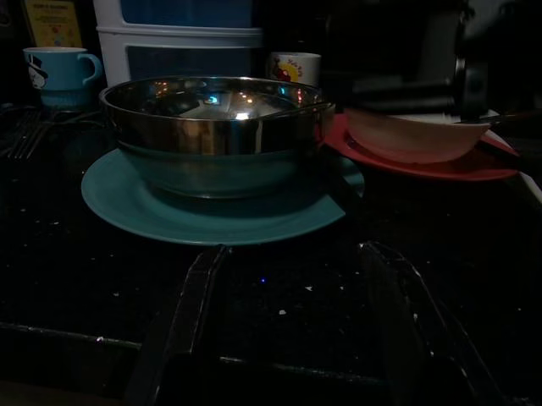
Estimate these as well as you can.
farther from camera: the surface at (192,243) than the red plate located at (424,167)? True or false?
False

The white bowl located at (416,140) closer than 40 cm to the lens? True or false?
True

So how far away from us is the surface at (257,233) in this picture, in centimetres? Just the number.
21.4

